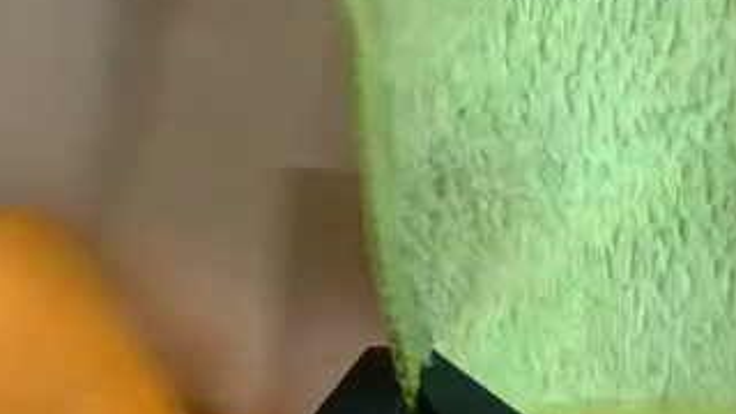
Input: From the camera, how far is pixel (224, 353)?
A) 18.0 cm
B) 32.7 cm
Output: A)
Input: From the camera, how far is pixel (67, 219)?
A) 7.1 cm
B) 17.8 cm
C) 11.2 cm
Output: B)
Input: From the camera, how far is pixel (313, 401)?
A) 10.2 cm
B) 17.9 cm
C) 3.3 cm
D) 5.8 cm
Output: B)
